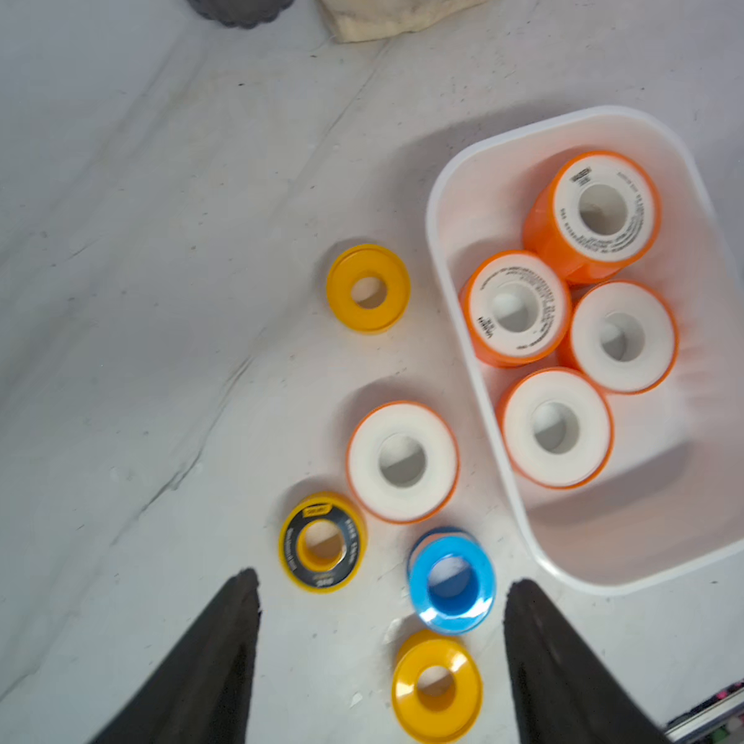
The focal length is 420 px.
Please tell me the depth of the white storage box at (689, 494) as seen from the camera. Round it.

28 cm.

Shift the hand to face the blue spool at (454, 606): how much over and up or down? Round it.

Right 4 cm / down 16 cm.

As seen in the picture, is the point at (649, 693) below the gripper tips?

Yes.

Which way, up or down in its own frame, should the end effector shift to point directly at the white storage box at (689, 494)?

Down.

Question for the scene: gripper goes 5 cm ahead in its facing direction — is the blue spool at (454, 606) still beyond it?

Yes.

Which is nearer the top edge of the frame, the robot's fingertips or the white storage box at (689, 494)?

The white storage box at (689, 494).

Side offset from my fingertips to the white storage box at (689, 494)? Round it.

Right 20 cm.

